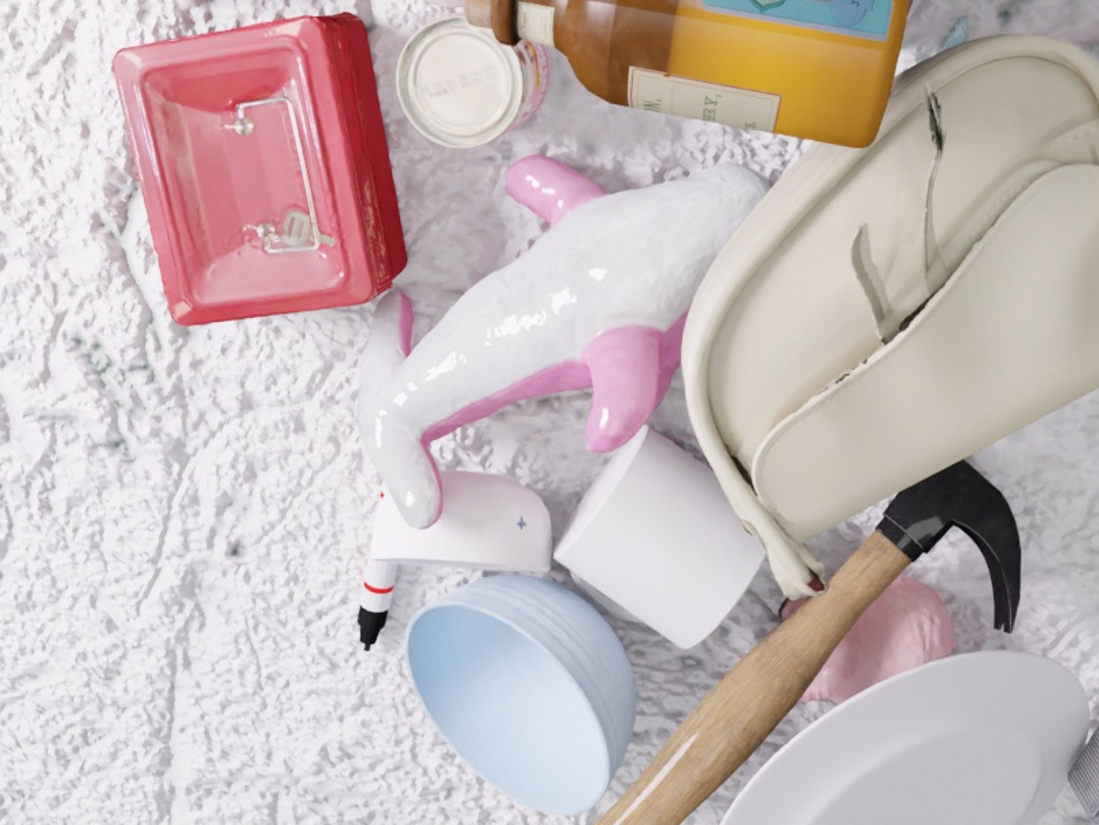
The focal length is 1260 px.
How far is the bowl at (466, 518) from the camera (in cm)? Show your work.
Opposite edges: (375, 513), (551, 526)
True size across the line of sight: about 10.2 cm
Size in the image = sqrt((551 - 375)^2 + (526 - 513)^2) = 176 px
Distance = focal length * true size / size in the image = 1260 * 10.2 / 176 = 73.0 cm
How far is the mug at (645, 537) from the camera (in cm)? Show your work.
Opposite edges: (588, 488), (741, 597)
True size across the line of sight: about 10.7 cm
Size in the image = sqrt((741 - 588)^2 + (597 - 488)^2) = 188 px
Distance = focal length * true size / size in the image = 1260 * 10.7 / 188 = 71.7 cm
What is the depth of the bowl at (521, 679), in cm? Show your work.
Opposite edges: (530, 575), (530, 809)
True size across the line of sight: about 13.9 cm
Size in the image = 809 - 575 = 234 px
Distance = focal length * true size / size in the image = 1260 * 13.9 / 234 = 74.8 cm
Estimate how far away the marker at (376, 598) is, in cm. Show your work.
Opposite edges: (385, 560), (366, 650)
True size across the line of sight: about 5.7 cm
Size in the image = sqrt((385 - 366)^2 + (650 - 560)^2) = 92 px
Distance = focal length * true size / size in the image = 1260 * 5.7 / 92 = 78.1 cm
